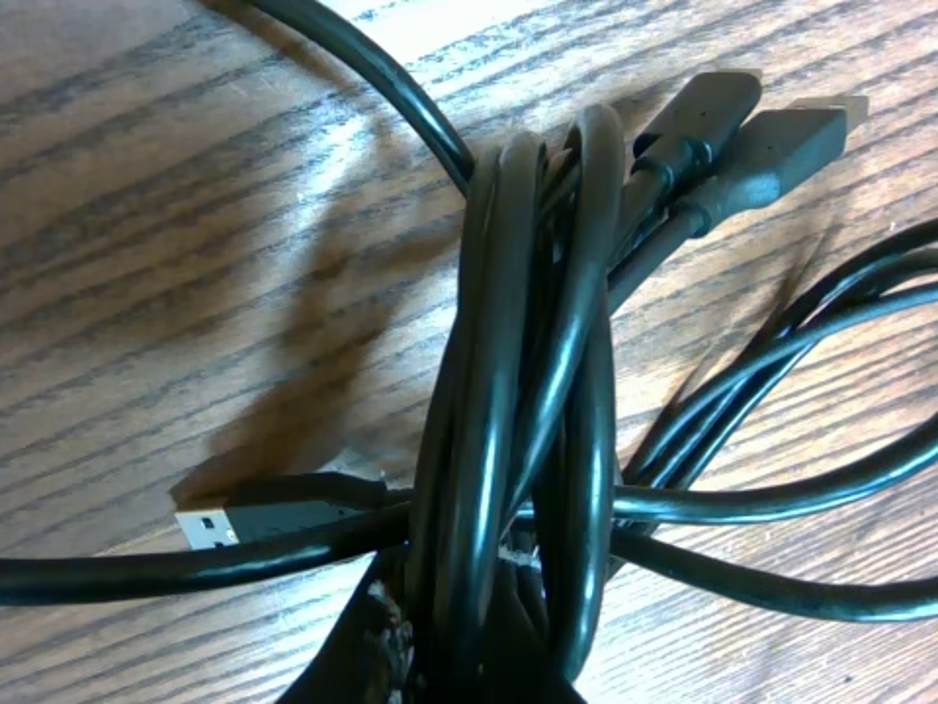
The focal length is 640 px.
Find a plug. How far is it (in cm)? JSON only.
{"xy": [792, 137], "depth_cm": 9.6}
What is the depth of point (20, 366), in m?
0.11
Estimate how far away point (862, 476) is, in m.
0.10
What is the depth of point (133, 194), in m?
0.10
